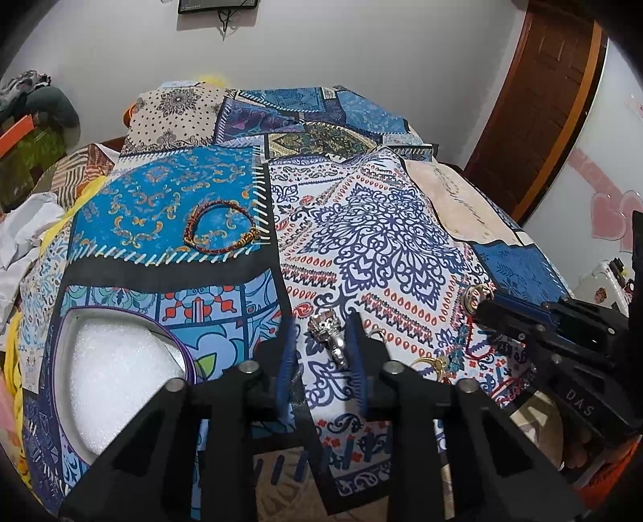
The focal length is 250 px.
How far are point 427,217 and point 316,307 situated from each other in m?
0.146

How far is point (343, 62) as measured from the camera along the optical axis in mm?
1094

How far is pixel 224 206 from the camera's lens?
219 millimetres

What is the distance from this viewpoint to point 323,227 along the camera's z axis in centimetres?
19.7

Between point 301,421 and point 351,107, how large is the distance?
75.7 centimetres

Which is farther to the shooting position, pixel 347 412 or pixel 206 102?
pixel 206 102

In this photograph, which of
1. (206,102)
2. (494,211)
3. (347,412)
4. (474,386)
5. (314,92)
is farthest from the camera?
(314,92)

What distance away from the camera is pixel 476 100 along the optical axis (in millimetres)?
1422

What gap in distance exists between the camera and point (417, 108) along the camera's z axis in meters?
1.445

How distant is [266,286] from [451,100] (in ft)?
6.684

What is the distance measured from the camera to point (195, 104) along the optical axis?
0.426 metres

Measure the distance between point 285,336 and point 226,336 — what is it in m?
0.068

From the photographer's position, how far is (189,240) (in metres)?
0.194

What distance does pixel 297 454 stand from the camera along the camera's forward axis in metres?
0.079

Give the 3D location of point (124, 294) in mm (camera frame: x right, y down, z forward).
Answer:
(-149, 26, 141)

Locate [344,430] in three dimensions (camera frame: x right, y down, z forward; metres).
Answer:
(0.010, 0.076, 0.091)

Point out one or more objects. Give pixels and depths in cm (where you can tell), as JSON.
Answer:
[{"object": "red-brown bangle", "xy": [219, 233]}, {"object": "wooden door", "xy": [534, 100]}, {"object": "silver ring", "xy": [327, 335]}, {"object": "patterned bedspread", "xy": [386, 241], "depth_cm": 16.6}]

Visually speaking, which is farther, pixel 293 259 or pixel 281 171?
pixel 281 171
